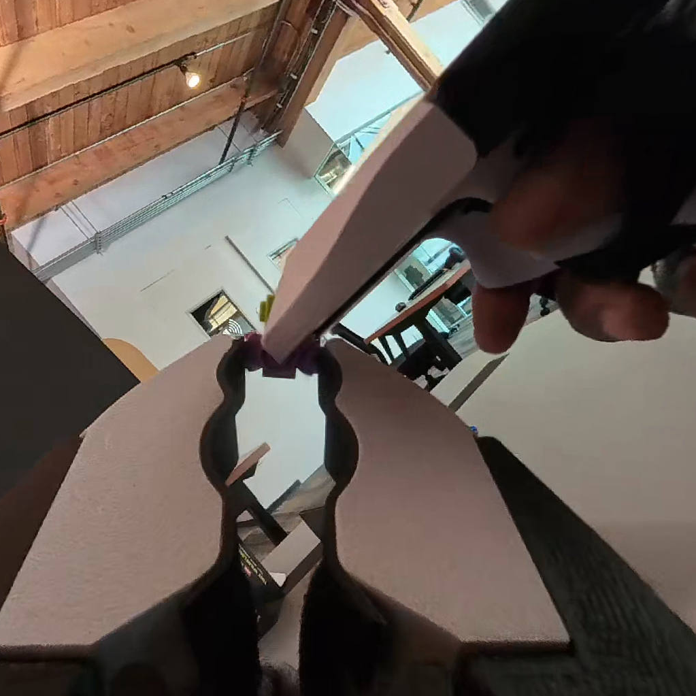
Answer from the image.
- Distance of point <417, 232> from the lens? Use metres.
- Point <417, 232> sits about 0.107 meters away.
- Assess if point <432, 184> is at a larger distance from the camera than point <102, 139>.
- No
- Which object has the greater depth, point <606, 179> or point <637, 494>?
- Probably point <637, 494>.
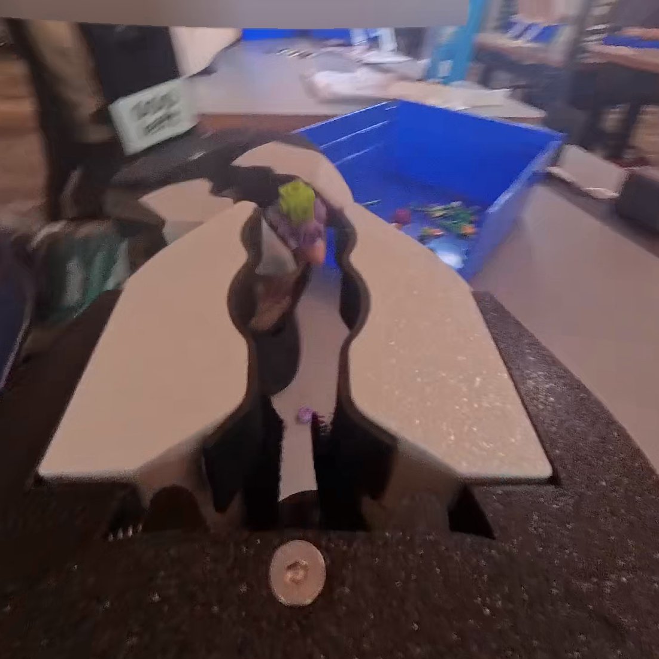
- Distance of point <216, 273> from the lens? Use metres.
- Point <216, 273> sits about 0.097 meters away.
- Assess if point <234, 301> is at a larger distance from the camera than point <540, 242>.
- No
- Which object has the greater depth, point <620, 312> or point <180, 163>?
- Probably point <620, 312>.
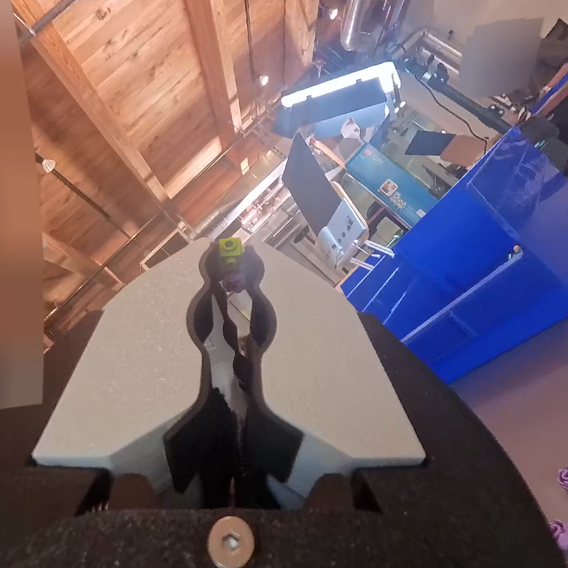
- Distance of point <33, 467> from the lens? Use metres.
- Point <33, 467> sits about 0.059 meters away.
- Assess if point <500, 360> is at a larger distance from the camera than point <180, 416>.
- Yes
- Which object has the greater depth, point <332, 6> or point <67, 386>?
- Probably point <332, 6>.
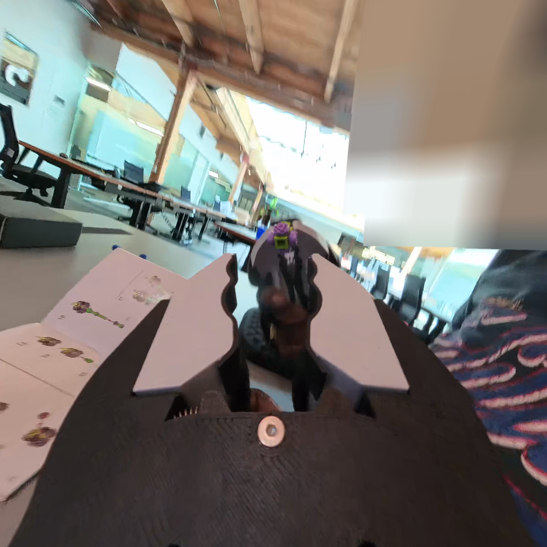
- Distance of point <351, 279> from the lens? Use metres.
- Point <351, 279> sits about 0.104 meters away.
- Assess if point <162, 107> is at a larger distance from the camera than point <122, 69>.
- Yes
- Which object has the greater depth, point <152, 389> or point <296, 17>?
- Probably point <296, 17>.
